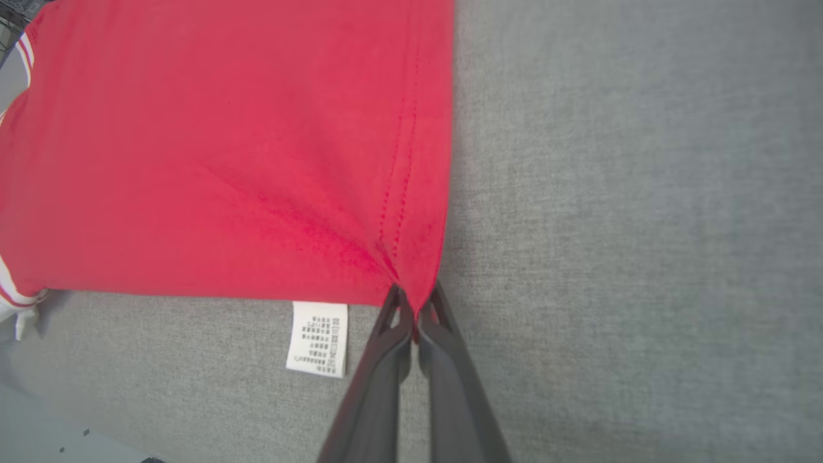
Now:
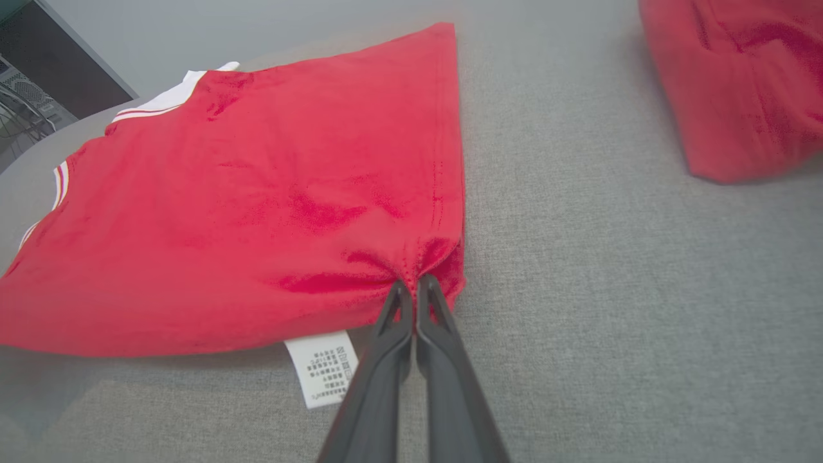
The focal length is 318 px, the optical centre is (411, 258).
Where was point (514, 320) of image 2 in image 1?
[550, 282]
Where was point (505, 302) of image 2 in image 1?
[538, 251]
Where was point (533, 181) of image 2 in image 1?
[610, 19]
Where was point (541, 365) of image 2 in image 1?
[588, 358]
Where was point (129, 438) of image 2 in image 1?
[128, 385]
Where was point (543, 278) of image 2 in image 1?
[611, 210]
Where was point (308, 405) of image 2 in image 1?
[273, 378]
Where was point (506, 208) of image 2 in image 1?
[554, 77]
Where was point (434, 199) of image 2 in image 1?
[430, 73]
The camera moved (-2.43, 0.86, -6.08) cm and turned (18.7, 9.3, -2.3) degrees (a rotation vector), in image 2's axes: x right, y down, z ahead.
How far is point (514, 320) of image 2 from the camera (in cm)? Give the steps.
Match in image 1: (550, 282)
Lens distortion: small
With the camera's turn undone = (550, 282) rotated by (-18.7, -9.3, 2.3) degrees = (497, 393)
Parallax in y = 393 − 320 = 73 px
Pixels from centre = 393 − 258 = 135 px
Depth = (focal length × move down − pixels from centre × move ahead) / parallax = (318 × 0.86 − 135 × (-6.08)) / 73 = (273.48 − (-820.8)) / 73 = 1094.28 / 73 = 15.0 cm
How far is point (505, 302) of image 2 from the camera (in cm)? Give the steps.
Match in image 1: (538, 251)
Lens distortion: small
With the camera's turn undone = (538, 251) rotated by (-18.7, -9.3, 2.3) degrees = (484, 360)
Parallax in y = 360 − 302 = 58 px
Pixels from centre = 360 − 258 = 102 px
Depth = (focal length × move down − pixels from centre × move ahead) / parallax = (318 × 0.86 − 102 × (-6.08)) / 58 = (273.48 − (-620.16)) / 58 = 893.64 / 58 = 15.4 cm
